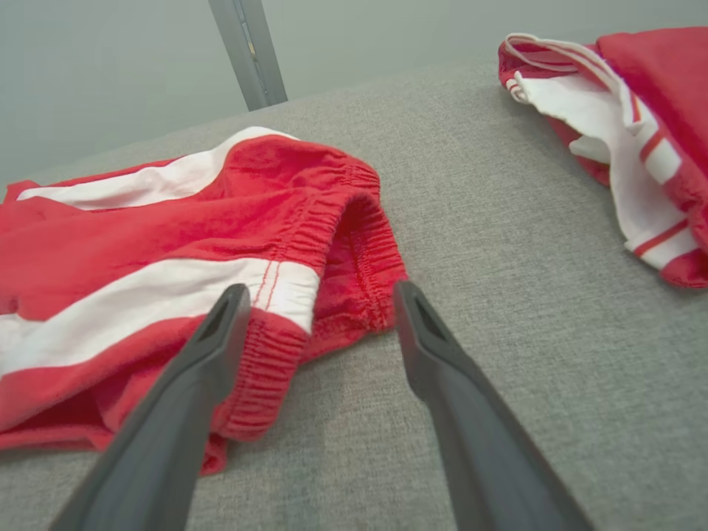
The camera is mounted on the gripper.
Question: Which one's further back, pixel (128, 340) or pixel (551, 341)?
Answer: pixel (551, 341)

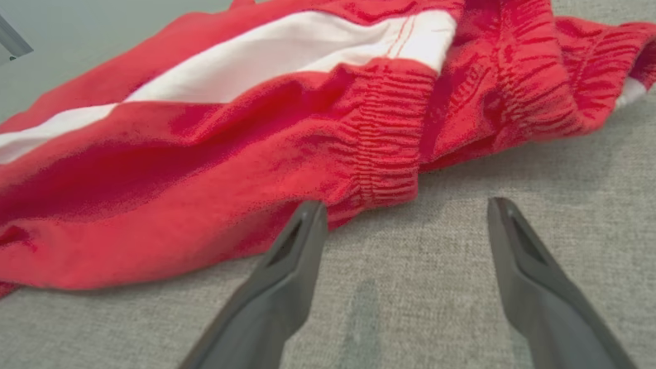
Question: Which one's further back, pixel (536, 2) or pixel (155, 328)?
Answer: pixel (155, 328)

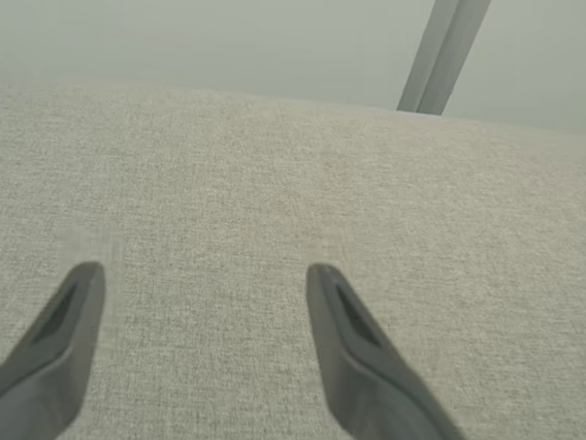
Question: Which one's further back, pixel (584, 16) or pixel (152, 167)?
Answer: pixel (584, 16)

